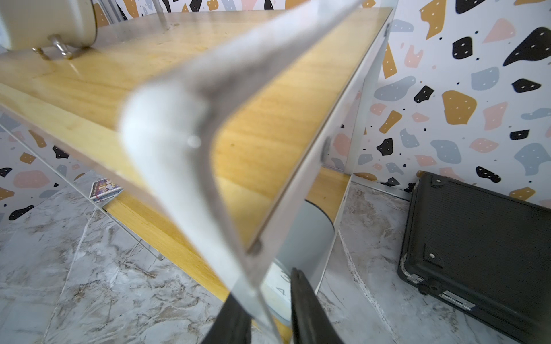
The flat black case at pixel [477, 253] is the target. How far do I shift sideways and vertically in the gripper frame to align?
right: 0.299 meters, down: 0.138 meters

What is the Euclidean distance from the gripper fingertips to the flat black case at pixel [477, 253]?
0.358 meters

